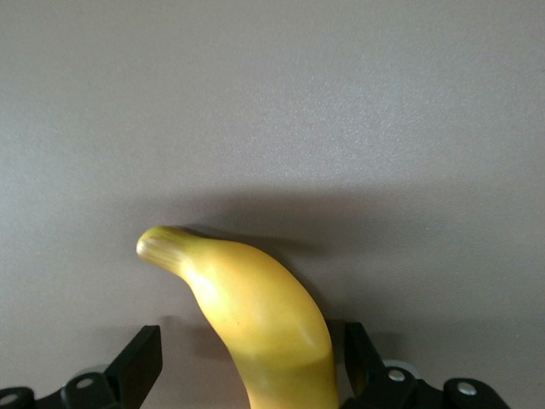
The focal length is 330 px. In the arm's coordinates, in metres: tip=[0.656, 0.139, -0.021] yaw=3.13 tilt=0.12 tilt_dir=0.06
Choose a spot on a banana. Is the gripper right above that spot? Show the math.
Banana: at (269, 324)
Going straight down, the gripper lands at: (254, 333)
Offset right in the image ≈ 0.014 m
Offset up in the image ≈ 0.023 m
Image right, in the arm's axes = (cos(yaw), sin(yaw)) = (cos(3.13), sin(3.13)) = (-1.000, 0.012)
Image up, in the arm's axes = (-sin(yaw), cos(yaw)) = (-0.012, -1.000)
Move = offset right * image right + offset up * image up = 0.014 * (-1.000, 0.012) + 0.023 * (-0.012, -1.000) = (-0.014, -0.023) m
Target = tip + move = (0.656, 0.139) + (-0.014, -0.023) = (0.642, 0.116) m
Distance to move = sqrt((-0.014)^2 + (-0.023)^2) = 0.027 m
Lined up (within 0.02 m)? 0.027 >= 0.02, so no
